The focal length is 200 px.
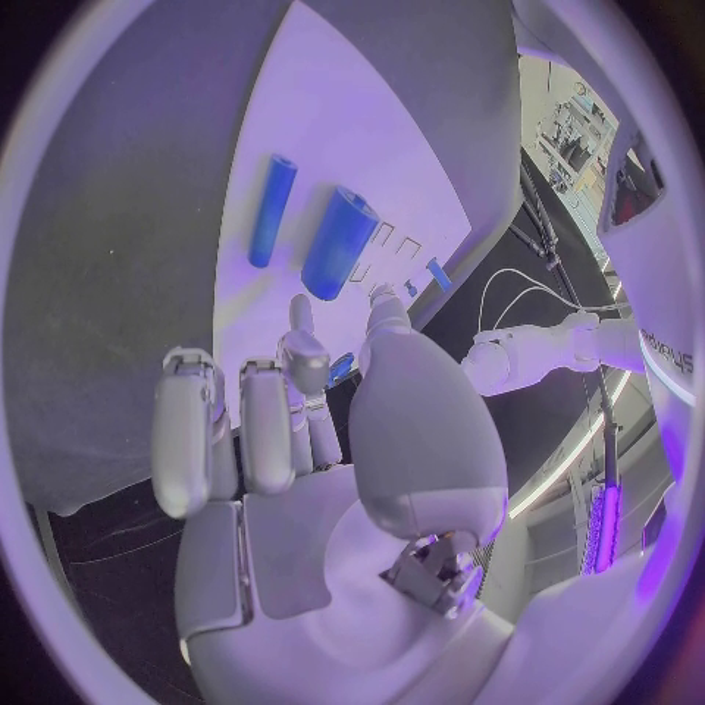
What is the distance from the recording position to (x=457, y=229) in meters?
0.268

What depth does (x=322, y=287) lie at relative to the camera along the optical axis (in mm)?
136

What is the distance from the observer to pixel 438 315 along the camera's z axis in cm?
70.6

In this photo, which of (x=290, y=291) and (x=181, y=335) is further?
(x=290, y=291)

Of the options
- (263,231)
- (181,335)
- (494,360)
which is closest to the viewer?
(263,231)

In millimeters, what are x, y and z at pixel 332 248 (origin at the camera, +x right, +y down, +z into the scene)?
(-8, -52, 119)

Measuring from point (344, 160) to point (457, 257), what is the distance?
372mm

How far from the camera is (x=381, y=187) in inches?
5.18

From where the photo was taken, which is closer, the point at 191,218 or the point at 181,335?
the point at 191,218

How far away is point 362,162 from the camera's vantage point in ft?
0.352

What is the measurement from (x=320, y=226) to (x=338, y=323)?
14.8 cm

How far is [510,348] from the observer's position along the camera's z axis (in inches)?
12.67

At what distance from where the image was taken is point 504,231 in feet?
1.645

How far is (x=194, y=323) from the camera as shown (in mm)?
118

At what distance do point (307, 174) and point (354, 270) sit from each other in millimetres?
87

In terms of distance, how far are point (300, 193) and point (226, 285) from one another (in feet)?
0.222

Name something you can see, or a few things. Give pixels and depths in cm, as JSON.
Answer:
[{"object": "thick cylinder", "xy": [340, 243], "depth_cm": 11.6}]

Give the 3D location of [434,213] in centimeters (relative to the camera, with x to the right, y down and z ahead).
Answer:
(10.3, -12.9, 19.7)
